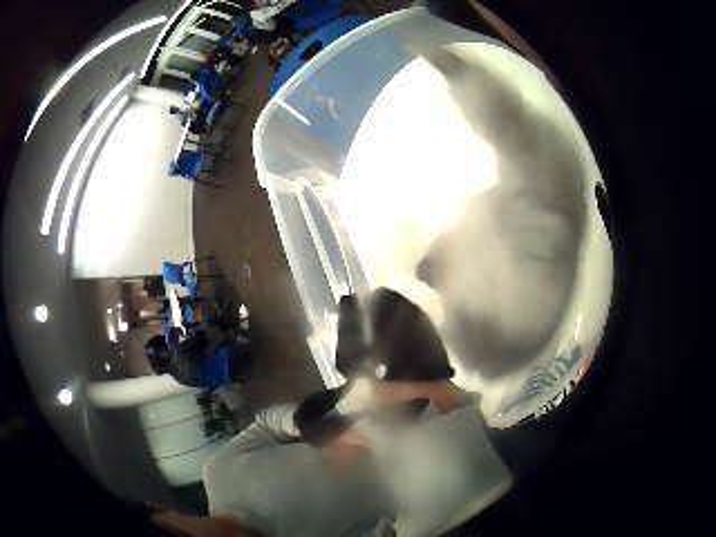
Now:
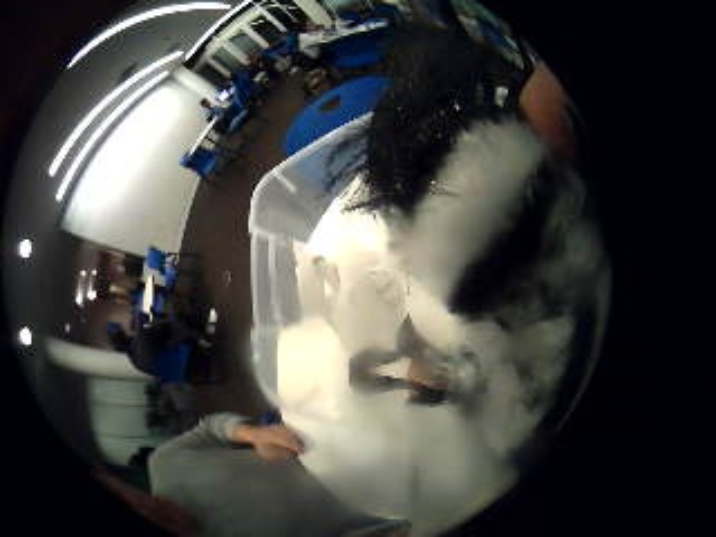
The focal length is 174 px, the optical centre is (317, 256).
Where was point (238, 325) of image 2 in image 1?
[270, 314]
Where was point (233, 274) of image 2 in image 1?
[252, 264]
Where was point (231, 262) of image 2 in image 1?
[247, 254]
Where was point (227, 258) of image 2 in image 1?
[241, 250]
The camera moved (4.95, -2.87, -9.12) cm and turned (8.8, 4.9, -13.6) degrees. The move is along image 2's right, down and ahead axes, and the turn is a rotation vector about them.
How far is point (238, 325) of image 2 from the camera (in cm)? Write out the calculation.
Same point in image 1: (270, 314)
Lens distortion: too large to triangulate
Depth by eye ≈ 166.0 cm
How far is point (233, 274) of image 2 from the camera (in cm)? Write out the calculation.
Same point in image 1: (252, 264)
Lens distortion: small
Without the rotation = (252, 264) rotated by (-8.8, -4.9, 13.6) degrees = (230, 273)
Shift in x = 230 − 233 = -3 px, too small to triangulate
Depth by eye ≈ 190.9 cm
